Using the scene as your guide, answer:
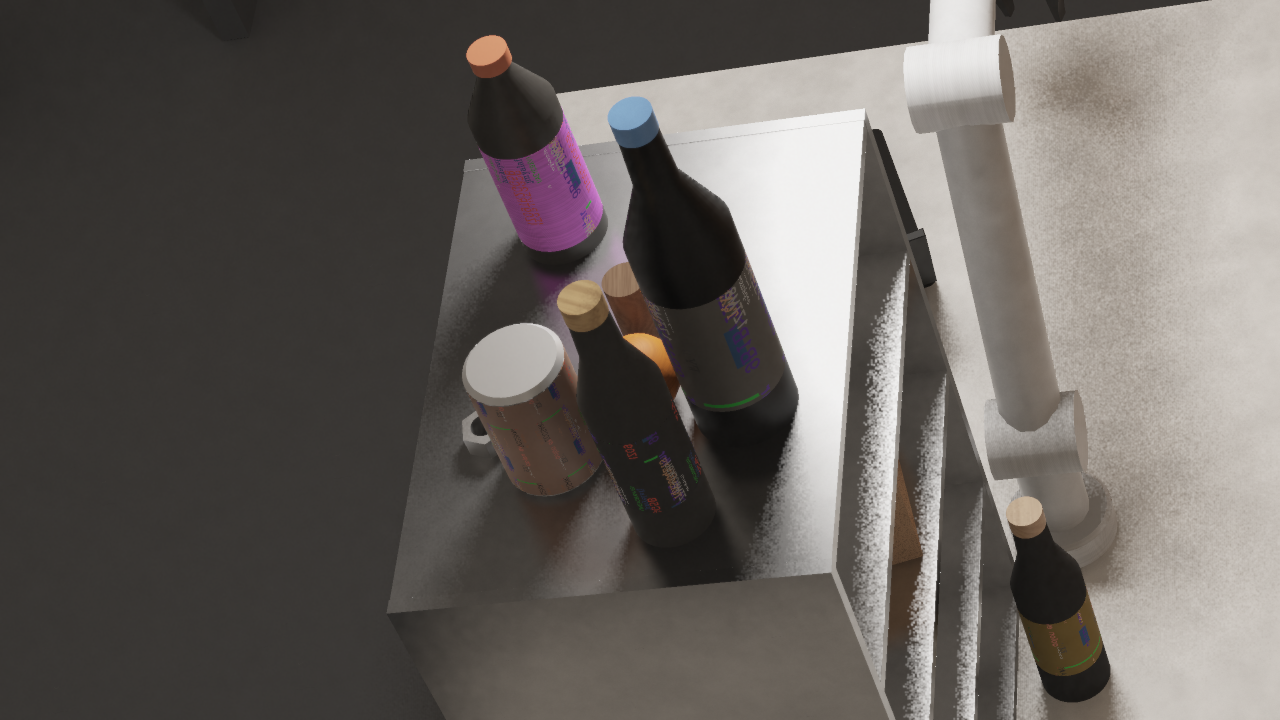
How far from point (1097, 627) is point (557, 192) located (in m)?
0.679

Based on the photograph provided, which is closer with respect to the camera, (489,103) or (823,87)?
(489,103)

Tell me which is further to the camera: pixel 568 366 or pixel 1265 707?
pixel 1265 707

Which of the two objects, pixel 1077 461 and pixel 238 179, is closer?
pixel 1077 461

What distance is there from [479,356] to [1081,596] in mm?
695

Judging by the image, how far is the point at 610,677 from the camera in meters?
2.438

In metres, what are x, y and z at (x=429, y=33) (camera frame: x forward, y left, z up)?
(4.864, 0.298, 0.462)

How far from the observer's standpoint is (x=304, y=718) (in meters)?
4.119

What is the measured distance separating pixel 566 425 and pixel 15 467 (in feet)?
7.488

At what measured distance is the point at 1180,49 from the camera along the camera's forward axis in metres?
3.401

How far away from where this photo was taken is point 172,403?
452.7 centimetres

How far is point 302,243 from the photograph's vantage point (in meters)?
4.656

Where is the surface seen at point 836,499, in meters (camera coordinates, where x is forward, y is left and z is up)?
(2.360, -0.135, -0.096)

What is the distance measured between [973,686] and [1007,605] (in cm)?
24.0

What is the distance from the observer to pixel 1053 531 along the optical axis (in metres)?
3.014

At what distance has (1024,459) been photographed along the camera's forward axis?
2929 mm

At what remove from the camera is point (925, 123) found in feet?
9.078
